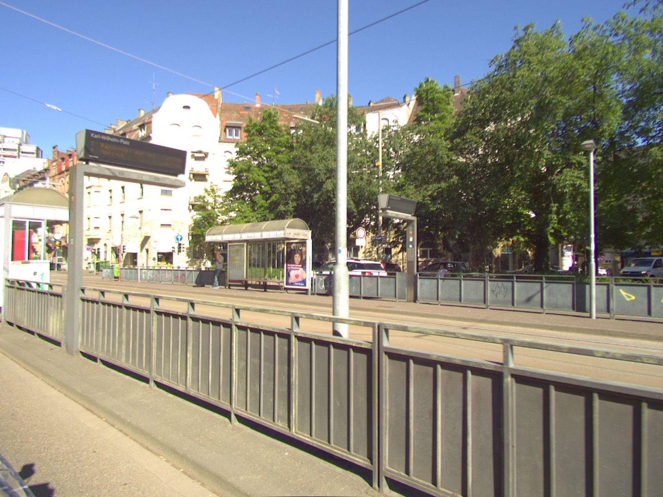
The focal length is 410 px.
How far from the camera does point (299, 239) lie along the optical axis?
15538 mm

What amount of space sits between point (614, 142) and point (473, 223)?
7293mm

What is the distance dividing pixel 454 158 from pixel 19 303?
17.9 m

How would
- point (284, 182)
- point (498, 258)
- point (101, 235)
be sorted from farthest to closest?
point (101, 235)
point (498, 258)
point (284, 182)

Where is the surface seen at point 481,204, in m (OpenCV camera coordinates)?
(7.17, -2.05, 20.09)

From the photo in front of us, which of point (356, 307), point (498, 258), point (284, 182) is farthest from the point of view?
point (498, 258)

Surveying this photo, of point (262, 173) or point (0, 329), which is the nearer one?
point (0, 329)

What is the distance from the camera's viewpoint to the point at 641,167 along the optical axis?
15665mm

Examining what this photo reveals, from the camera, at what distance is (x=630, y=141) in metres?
16.8

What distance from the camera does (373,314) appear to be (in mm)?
11542

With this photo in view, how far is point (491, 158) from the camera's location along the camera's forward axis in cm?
2326

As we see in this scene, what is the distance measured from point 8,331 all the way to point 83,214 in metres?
3.89

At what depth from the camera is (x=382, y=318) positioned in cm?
1105

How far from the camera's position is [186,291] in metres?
18.5

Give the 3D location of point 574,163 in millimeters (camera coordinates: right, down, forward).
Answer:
(11300, -3868, 19789)

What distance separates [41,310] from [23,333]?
1263mm

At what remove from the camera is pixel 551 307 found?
10673 millimetres

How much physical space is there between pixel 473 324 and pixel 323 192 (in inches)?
617

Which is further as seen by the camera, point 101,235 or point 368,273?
point 101,235

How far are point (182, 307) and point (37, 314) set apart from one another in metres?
6.54

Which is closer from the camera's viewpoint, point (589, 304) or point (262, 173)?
point (589, 304)

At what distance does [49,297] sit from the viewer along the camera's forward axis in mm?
6474

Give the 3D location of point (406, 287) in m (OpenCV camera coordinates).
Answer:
(2.40, 1.23, 13.38)
